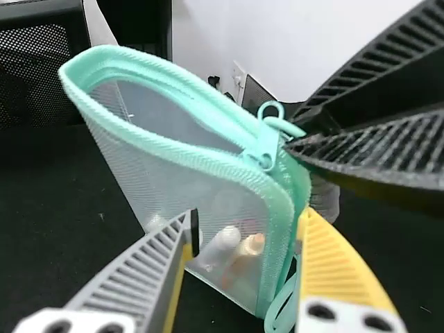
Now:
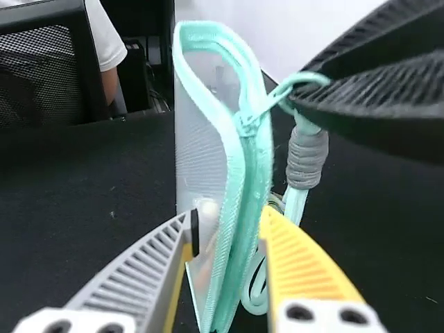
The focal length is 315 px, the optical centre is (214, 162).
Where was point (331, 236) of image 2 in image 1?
hidden
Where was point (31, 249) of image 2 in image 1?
[18, 248]
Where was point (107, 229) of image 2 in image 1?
[97, 230]
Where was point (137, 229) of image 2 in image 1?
[128, 230]
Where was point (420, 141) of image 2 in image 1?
on the gripper
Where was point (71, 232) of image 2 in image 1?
[60, 232]
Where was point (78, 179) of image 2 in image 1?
[69, 179]
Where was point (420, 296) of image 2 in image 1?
[413, 303]
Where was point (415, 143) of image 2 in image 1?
on the gripper
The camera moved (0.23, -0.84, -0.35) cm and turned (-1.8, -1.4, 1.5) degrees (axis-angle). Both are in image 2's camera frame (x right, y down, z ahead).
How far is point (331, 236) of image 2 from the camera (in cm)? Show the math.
Same point in image 1: hidden, so can't triangulate
Depth by eye ~ 34.5 cm
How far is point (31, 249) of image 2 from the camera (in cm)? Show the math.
Same point in image 1: (18, 248)
Lens distortion: small
Without the rotation = (18, 248) rotated by (1.8, 1.4, -1.5) degrees = (32, 241)
Disparity in y = 241 - 249 = -8 px, too small to triangulate
Depth by eye ~ 32.8 cm
